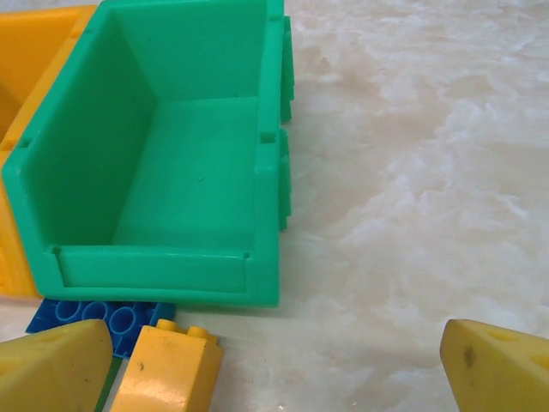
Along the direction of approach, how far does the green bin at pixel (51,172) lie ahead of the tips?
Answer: 8.7 centimeters.
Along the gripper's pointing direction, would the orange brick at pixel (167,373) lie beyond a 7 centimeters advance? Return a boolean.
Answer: False
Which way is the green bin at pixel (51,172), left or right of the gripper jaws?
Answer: Left.
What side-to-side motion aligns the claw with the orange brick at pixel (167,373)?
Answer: 4.6 centimeters to the left.
